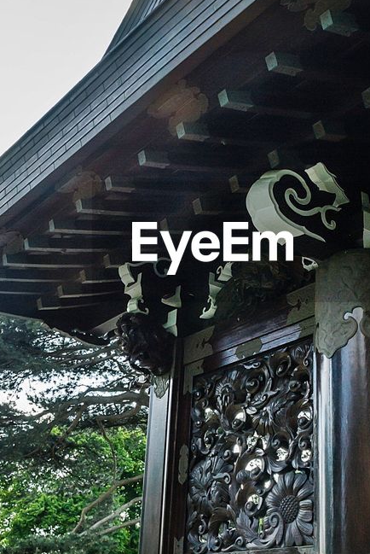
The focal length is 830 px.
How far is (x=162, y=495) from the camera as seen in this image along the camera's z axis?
3890mm

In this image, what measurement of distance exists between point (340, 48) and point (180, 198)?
1.19 meters

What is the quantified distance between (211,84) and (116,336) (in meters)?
2.60

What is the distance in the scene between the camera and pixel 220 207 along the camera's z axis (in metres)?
3.47

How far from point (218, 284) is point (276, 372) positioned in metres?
0.58

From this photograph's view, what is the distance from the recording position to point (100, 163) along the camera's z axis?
3.07 metres

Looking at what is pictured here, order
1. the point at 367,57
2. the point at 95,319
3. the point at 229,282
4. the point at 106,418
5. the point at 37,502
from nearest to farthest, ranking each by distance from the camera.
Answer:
the point at 367,57
the point at 229,282
the point at 95,319
the point at 106,418
the point at 37,502

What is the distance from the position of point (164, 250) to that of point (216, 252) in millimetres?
296

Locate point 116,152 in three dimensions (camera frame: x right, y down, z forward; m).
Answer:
(-0.25, -0.45, 2.98)

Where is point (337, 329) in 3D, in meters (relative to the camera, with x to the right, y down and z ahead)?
(0.56, 0.19, 3.03)

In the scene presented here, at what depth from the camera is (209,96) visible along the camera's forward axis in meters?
2.61

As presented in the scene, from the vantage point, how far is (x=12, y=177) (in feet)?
11.4

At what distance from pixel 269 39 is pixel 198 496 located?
7.18ft

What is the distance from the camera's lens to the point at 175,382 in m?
4.09

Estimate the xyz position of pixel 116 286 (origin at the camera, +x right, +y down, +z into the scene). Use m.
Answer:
(-0.37, 0.05, 4.50)

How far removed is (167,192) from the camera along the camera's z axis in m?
3.31

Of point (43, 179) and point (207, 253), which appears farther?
point (207, 253)

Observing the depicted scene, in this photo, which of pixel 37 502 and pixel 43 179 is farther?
pixel 37 502

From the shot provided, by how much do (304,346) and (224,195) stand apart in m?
0.70

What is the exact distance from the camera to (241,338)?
146 inches

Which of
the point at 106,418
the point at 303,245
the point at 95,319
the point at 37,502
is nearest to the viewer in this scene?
the point at 303,245

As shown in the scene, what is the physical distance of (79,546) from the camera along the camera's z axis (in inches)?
558

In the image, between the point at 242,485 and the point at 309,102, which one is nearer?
the point at 309,102
